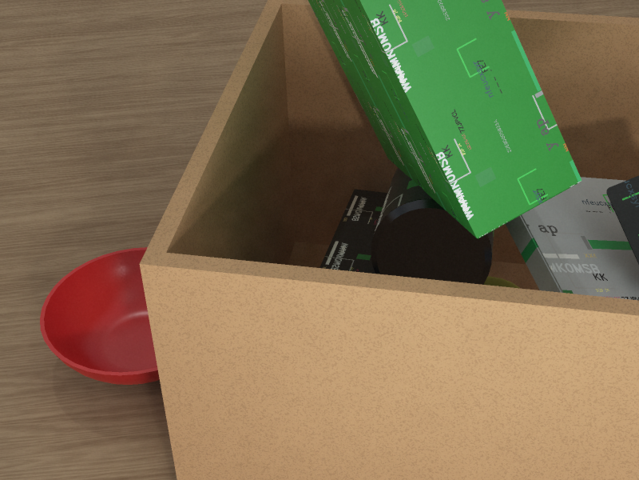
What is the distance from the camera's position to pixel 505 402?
1.885 feet

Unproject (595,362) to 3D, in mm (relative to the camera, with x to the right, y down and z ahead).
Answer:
(136, 61, 545)

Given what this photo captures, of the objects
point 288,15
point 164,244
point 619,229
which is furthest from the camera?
point 288,15

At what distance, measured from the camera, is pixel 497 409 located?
1.899 ft

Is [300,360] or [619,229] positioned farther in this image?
[619,229]

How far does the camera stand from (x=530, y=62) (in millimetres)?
771

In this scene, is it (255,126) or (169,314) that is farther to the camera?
(255,126)

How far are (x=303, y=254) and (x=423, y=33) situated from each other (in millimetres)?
387

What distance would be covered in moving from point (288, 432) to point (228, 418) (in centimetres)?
3.5

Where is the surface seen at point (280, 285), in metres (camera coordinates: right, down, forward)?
(-0.019, 0.023, 0.553)

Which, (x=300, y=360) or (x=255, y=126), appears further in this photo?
(x=255, y=126)

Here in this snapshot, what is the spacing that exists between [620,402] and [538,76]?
29.4cm

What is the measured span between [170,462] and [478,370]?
0.268 meters

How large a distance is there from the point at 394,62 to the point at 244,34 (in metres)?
0.685

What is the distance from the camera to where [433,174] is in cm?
60.2

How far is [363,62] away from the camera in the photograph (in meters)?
0.634

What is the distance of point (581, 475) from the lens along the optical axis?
0.599 metres

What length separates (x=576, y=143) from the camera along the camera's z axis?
806 mm

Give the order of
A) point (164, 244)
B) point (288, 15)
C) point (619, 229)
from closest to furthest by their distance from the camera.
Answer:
point (164, 244)
point (619, 229)
point (288, 15)

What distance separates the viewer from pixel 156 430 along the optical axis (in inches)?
30.13

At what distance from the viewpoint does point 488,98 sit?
0.553 m

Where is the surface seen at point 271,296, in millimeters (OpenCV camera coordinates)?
(-24, 29, 559)

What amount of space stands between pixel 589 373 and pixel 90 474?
1.162 feet
